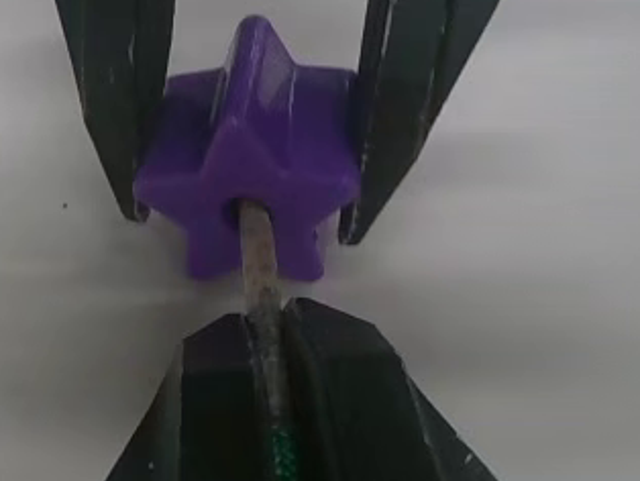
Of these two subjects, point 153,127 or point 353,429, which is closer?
point 353,429

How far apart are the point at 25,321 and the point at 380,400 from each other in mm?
69

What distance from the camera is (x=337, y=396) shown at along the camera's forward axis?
2.89 inches

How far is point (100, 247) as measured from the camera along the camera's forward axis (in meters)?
0.130

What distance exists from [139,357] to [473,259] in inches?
2.18

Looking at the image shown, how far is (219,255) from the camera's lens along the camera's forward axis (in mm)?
121

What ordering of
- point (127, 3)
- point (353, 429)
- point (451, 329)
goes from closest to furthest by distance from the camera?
point (353, 429) < point (127, 3) < point (451, 329)

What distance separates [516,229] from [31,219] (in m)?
0.082

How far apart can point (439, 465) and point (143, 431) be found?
2.7 cm

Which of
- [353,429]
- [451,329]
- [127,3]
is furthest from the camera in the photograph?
[451,329]

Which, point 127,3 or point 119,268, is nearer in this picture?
point 127,3

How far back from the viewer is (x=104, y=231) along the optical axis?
133mm

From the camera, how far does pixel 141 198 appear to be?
0.114 meters

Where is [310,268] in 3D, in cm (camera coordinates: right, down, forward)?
(-0.2, 0.4, 12.2)

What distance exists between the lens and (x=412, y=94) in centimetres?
10.8

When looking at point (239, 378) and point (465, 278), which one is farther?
point (465, 278)

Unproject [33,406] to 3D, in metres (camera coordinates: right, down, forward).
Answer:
(-0.041, 0.024, 0.111)

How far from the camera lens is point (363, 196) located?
117 mm

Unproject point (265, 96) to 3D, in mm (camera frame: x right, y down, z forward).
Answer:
(-8, -20, 112)

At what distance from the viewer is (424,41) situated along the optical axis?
105 mm

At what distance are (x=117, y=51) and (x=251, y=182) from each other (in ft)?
0.082

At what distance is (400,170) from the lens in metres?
0.114
